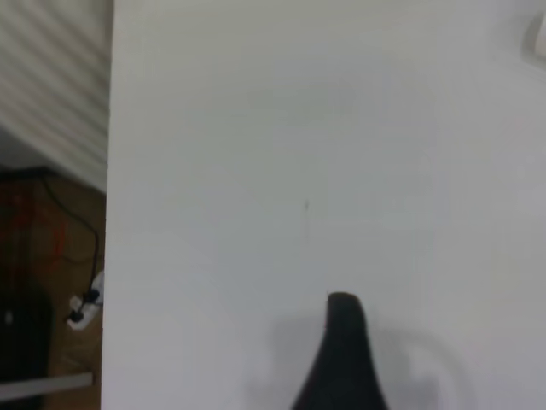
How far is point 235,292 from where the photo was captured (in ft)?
1.741

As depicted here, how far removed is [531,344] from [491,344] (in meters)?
0.033

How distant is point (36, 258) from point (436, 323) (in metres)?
1.497

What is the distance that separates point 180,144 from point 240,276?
16.1 centimetres

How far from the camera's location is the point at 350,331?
0.335 feet

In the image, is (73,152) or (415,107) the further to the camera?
(73,152)

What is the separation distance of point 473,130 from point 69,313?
1.424 meters

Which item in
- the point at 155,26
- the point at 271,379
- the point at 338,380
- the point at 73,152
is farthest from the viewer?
the point at 73,152

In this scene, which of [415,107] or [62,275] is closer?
[415,107]

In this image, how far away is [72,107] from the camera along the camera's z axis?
778 millimetres

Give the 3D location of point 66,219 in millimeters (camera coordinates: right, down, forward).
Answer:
(-676, 28, 1674)

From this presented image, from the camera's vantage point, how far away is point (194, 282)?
0.542 m

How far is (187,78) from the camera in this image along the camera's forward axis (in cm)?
58.9

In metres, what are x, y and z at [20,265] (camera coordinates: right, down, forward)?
(-0.822, 0.172, 1.677)

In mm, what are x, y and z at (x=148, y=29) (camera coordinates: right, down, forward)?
(-152, -211, 612)

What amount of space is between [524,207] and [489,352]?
0.447 feet

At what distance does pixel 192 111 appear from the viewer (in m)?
0.580

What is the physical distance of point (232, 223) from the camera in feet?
1.788

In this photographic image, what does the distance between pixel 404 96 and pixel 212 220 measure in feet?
0.769

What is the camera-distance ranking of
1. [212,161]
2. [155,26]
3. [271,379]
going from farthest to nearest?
[155,26] > [212,161] > [271,379]

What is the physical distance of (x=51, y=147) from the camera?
0.828 meters

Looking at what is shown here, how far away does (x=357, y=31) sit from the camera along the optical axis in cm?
55.5

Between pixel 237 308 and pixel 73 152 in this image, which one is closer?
pixel 237 308
